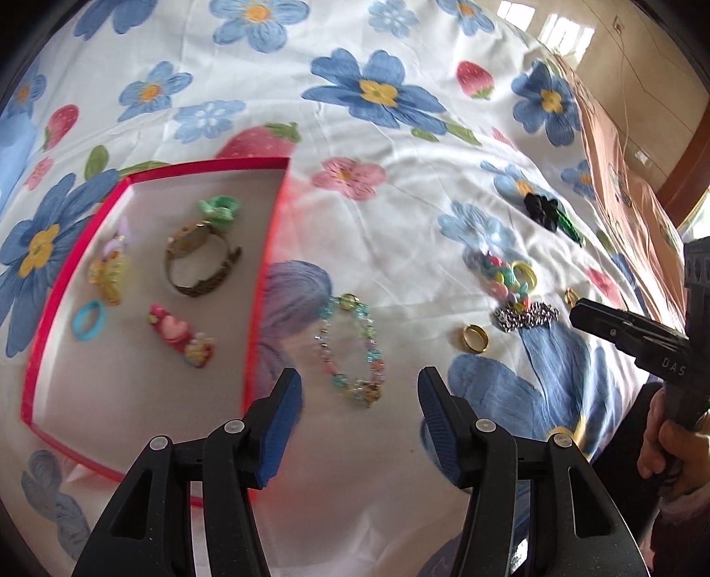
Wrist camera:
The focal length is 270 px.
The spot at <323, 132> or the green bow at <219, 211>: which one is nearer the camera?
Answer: The green bow at <219, 211>.
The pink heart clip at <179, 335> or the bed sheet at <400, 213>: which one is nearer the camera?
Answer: The pink heart clip.
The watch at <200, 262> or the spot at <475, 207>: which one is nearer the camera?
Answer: The watch at <200, 262>.
